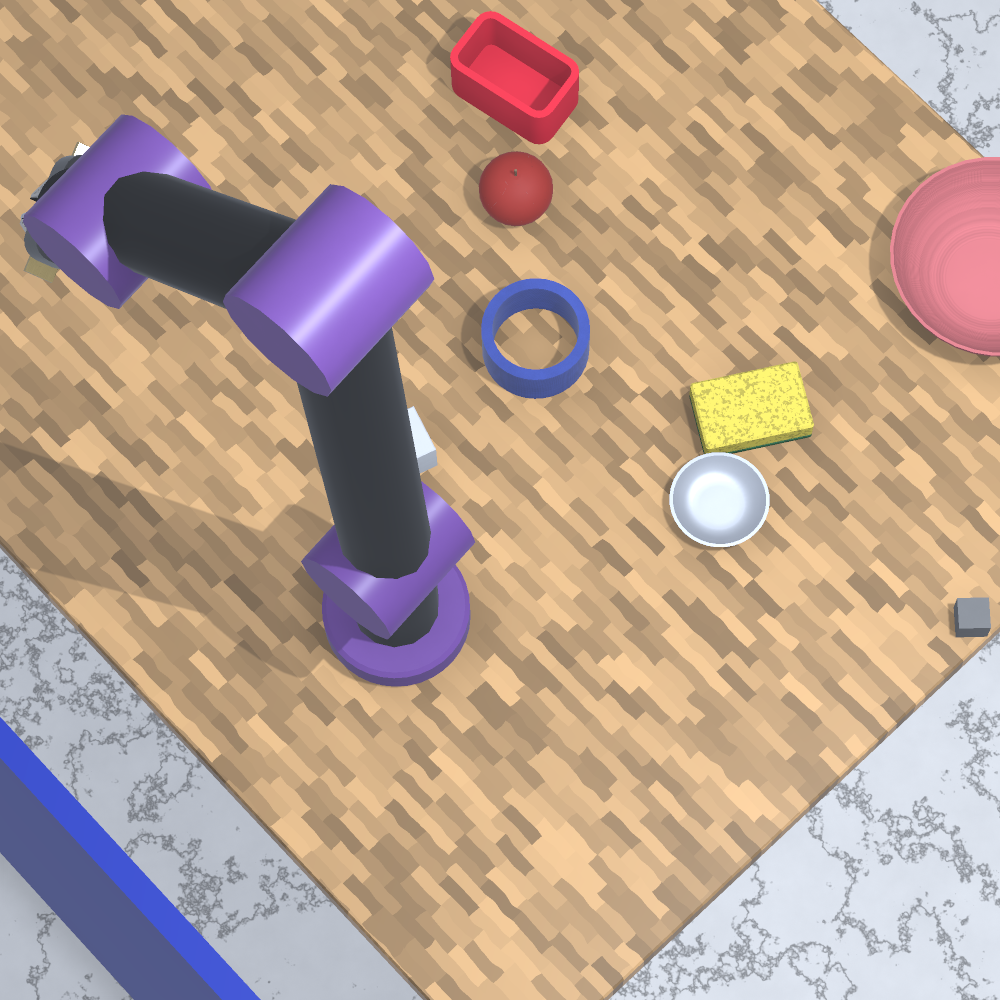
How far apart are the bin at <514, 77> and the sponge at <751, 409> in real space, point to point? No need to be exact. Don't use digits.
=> thirty-nine centimetres
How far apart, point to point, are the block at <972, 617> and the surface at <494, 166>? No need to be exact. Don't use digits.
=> fifty-eight centimetres
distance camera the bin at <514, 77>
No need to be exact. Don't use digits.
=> three hundred twenty centimetres
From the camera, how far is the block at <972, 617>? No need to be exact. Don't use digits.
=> three hundred one centimetres
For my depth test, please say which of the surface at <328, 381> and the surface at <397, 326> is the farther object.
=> the surface at <397, 326>
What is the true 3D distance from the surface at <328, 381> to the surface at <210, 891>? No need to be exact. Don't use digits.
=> one hundred forty-seven centimetres
